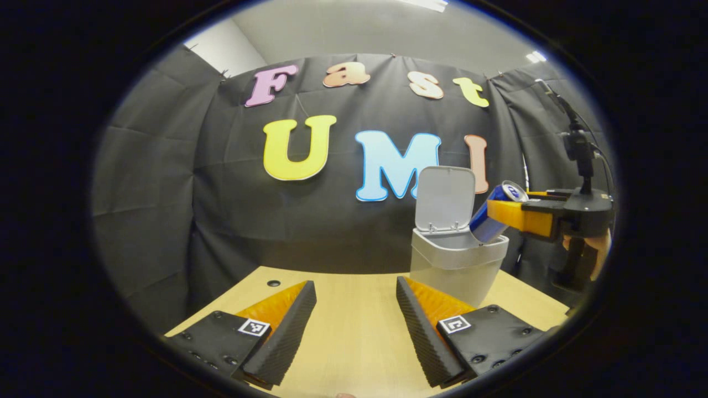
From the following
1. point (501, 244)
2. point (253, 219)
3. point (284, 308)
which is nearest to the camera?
point (284, 308)

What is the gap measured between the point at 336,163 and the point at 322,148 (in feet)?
0.32

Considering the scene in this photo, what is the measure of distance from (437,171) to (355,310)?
0.56 meters

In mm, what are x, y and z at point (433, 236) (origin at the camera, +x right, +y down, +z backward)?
(240, 104, -490)

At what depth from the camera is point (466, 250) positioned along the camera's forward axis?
29.3cm

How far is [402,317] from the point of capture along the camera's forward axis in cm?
43.2

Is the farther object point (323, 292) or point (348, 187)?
point (348, 187)

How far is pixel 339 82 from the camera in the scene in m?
0.67

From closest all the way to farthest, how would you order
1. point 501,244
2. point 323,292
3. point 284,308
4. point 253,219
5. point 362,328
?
1. point 284,308
2. point 501,244
3. point 362,328
4. point 323,292
5. point 253,219

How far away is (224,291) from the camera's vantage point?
2.497 ft

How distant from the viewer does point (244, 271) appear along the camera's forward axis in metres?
0.76

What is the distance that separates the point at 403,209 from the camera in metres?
0.74

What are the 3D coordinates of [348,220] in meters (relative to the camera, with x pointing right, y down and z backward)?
(-0.021, 0.071, -0.737)

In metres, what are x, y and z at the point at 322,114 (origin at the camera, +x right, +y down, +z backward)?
(-0.140, -0.467, -0.692)

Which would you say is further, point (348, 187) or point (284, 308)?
point (348, 187)

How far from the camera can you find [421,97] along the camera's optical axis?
2.221ft

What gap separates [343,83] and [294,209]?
73.4 cm

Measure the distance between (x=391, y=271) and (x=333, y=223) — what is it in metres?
0.38

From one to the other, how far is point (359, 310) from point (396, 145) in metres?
0.74

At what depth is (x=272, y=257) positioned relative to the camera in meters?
0.75

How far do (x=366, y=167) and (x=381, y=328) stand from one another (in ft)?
2.15

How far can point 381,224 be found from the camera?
0.74 metres
